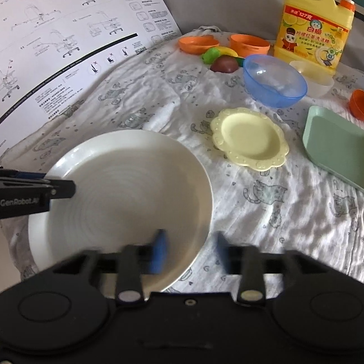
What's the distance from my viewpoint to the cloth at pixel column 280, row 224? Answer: Around 18.5 centimetres.
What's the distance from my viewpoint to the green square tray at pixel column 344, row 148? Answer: Around 23.8 centimetres.
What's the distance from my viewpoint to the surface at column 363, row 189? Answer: Around 19.3 centimetres.
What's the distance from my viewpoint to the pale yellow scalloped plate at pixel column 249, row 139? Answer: Around 24.3 centimetres.
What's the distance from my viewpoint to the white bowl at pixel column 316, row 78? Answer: Around 31.8 centimetres.
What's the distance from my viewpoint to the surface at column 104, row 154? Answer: Around 23.4 centimetres.
